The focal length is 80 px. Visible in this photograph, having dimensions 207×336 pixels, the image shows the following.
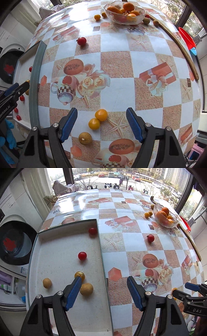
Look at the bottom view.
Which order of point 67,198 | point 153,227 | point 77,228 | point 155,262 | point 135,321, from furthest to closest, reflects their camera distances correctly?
point 67,198, point 153,227, point 77,228, point 155,262, point 135,321

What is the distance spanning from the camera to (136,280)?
0.559 feet

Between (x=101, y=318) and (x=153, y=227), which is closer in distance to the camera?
(x=101, y=318)

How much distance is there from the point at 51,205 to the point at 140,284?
1.05 metres

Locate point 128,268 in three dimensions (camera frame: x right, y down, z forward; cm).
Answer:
(5.7, 2.9, 18.2)

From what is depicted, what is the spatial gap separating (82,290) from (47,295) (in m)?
0.11

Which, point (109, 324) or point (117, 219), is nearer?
point (109, 324)

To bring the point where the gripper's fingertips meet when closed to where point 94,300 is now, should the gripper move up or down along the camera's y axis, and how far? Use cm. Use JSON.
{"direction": "down", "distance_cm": 5.9}

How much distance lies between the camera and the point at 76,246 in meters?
0.20

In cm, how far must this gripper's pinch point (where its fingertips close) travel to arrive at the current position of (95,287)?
5.0

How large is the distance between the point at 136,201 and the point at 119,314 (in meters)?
0.46

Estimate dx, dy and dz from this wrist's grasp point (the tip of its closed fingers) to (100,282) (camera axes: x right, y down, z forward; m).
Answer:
(-0.007, 0.023, 0.037)

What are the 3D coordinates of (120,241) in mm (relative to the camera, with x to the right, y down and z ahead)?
(43, -40, 212)

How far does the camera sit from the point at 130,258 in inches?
7.58

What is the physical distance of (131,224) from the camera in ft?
0.79

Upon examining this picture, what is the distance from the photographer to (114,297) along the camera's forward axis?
157mm

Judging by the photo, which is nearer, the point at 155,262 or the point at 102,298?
the point at 102,298

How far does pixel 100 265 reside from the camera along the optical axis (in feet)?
0.60

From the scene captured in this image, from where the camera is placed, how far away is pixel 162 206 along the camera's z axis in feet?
0.79

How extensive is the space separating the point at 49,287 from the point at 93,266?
128 millimetres

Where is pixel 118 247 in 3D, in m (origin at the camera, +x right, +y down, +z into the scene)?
(0.037, -0.023, 0.205)

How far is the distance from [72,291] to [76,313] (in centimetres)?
10.7

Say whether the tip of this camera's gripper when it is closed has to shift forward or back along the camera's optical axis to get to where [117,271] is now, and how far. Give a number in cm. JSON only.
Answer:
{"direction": "forward", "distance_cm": 5.0}

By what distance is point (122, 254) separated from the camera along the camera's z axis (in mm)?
197

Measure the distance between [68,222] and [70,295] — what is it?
26.3 centimetres

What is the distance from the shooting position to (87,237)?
216mm

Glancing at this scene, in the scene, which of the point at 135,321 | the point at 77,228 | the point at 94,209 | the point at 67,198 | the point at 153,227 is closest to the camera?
the point at 135,321
